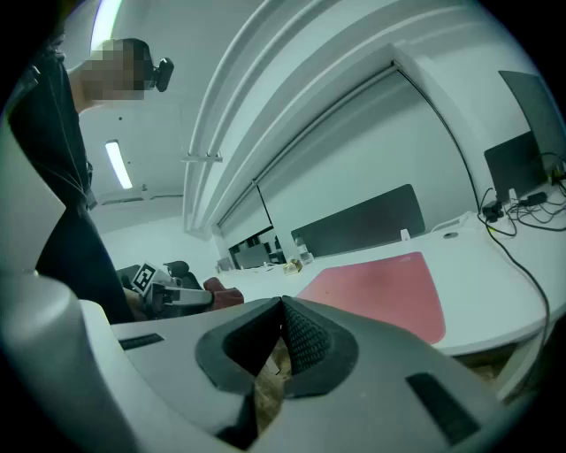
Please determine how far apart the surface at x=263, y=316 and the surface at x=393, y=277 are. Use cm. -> 43.6
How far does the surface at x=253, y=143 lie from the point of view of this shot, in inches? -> 49.2
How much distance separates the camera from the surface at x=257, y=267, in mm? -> 1480
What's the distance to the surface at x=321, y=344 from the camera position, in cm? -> 6.0
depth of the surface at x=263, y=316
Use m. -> 0.087
